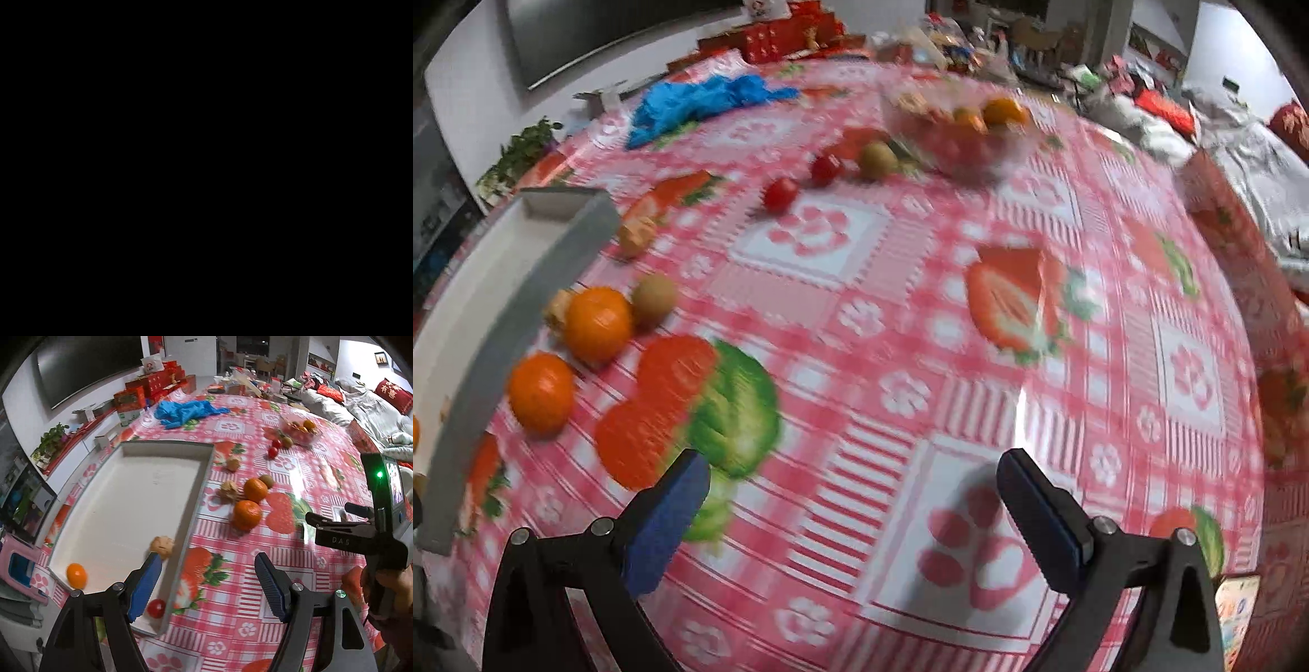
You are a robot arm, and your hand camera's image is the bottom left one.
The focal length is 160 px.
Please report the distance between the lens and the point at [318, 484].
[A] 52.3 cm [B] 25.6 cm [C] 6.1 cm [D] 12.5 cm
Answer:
B
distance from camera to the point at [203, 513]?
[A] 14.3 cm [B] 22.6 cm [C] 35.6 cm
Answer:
B
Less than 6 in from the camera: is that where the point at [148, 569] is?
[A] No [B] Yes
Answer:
B
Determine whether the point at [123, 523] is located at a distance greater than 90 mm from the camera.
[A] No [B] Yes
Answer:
B
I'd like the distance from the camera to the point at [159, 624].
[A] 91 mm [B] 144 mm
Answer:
B
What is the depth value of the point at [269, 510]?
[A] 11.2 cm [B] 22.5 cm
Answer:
B
